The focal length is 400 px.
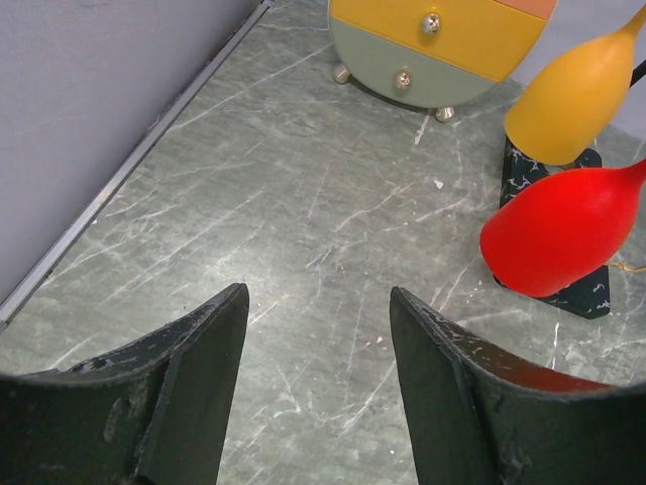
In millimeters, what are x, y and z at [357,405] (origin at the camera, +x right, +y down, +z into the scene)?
(33, 150, 367)

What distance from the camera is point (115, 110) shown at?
40.6 cm

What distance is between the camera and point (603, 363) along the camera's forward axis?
0.440 meters

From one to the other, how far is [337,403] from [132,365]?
318mm

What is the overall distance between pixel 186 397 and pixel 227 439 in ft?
0.945

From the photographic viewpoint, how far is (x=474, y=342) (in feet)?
0.304

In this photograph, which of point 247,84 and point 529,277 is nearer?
point 529,277

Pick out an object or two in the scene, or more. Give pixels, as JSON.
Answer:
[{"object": "red glass", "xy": [560, 227]}]

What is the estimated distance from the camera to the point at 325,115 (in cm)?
51.3

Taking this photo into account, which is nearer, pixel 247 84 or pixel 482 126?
pixel 247 84

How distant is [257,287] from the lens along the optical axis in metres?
0.396

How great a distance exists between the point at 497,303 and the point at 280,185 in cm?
28.1

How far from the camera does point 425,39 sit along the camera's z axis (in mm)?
442

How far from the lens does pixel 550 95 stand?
350 millimetres

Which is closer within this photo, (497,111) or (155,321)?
(155,321)

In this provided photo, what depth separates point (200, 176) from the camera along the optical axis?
0.437 metres

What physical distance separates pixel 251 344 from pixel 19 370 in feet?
0.627

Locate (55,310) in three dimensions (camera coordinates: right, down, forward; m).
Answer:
(-0.239, 0.059, 0.349)
